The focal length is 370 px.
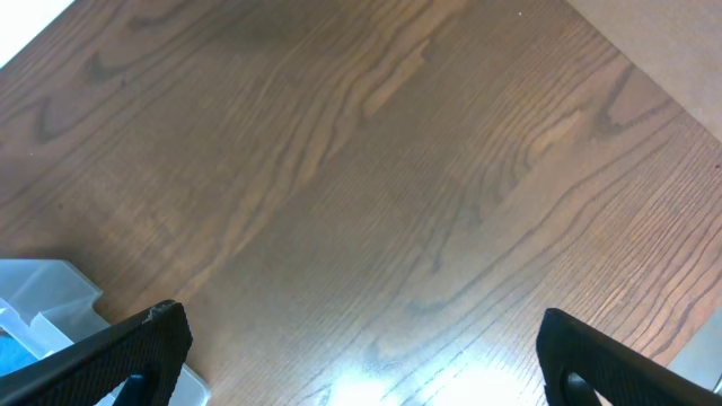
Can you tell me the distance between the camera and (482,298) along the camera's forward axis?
0.421 m

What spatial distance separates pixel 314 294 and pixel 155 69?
0.325m

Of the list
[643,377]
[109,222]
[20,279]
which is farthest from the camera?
[109,222]

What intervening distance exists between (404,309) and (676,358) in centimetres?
32.3

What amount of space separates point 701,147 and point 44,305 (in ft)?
2.408

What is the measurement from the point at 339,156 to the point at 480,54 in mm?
210

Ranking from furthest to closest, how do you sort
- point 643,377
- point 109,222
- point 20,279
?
point 109,222
point 20,279
point 643,377

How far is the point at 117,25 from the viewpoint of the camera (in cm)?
43.2

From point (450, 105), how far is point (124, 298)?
17.25 inches

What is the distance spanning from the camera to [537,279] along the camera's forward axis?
1.391ft

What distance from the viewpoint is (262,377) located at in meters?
0.410

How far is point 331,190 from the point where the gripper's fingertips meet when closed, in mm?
335

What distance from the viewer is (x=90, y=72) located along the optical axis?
1.404ft

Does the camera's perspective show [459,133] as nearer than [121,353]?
No

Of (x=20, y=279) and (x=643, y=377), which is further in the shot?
(x=20, y=279)

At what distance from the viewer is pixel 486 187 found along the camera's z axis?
42.9 centimetres

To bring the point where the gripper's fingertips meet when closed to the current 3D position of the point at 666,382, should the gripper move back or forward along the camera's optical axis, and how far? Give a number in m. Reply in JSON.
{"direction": "back", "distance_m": 0.035}

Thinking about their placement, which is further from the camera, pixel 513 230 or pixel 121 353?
pixel 513 230

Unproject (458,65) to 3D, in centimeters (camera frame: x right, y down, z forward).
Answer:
(12.1, -16.3, 43.8)

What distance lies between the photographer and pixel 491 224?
0.427 m

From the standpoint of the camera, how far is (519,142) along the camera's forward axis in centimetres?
43.4

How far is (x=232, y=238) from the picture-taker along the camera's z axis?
0.419 meters

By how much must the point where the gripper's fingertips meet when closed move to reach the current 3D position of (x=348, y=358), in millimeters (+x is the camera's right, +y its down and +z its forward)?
(-11, 143, 319)

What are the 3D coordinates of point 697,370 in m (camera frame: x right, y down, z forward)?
(0.394, 0.196, 0.422)

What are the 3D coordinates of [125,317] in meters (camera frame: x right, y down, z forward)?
(-0.263, 0.132, 0.412)

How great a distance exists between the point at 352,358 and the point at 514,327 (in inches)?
7.49

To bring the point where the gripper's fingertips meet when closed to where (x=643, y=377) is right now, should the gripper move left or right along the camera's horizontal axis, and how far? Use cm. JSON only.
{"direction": "right", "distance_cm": 4.9}
